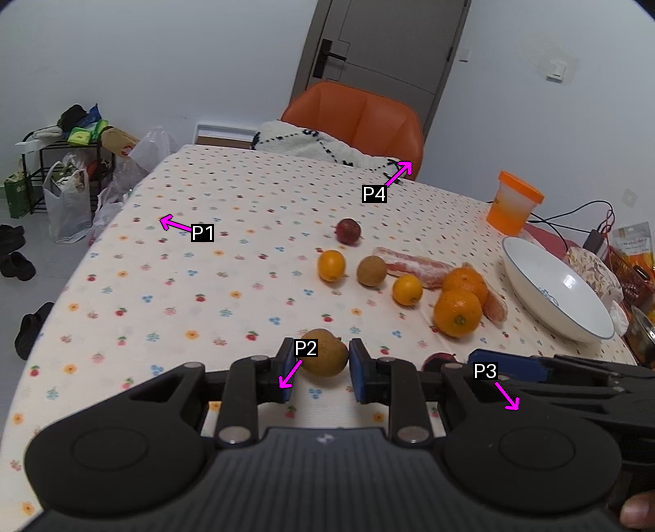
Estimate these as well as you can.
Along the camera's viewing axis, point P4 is 35 in out.
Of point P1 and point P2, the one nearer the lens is point P2.
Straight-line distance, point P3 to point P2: 3 in.
